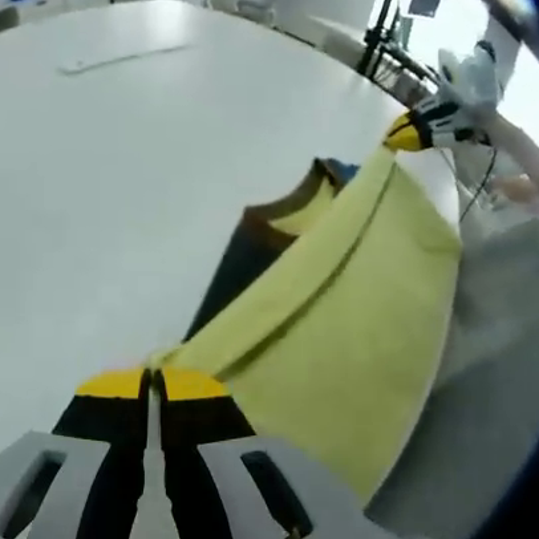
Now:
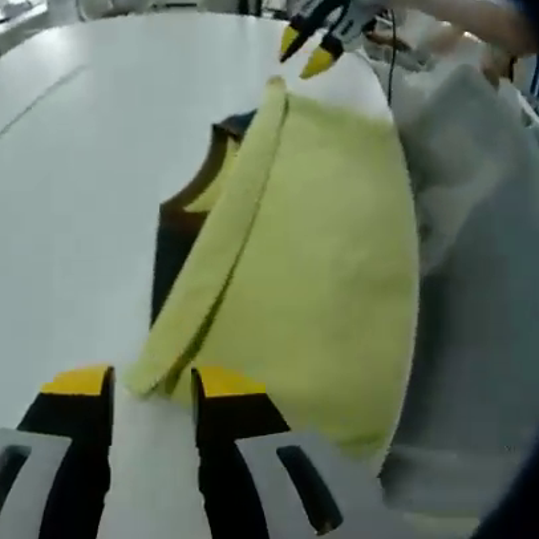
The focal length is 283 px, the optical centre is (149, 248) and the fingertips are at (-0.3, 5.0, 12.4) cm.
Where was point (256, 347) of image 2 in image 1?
[292, 393]
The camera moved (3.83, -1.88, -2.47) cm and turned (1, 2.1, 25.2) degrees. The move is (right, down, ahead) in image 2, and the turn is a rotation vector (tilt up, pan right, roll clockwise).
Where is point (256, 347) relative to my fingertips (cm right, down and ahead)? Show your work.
Match in image 1: (292, 393)
Lens distortion: too large to triangulate
Depth by eye ≈ 16.3 cm
Right of the camera ≈ 6.8 cm
Down from the camera ≈ 6.3 cm
Offset = (right, down, depth) - fingertips = (6.8, 6.3, 16.3) - (-0.3, 5.0, 12.4) = (7.1, 1.3, 3.9) cm
Would the fingertips close on that exact spot? no
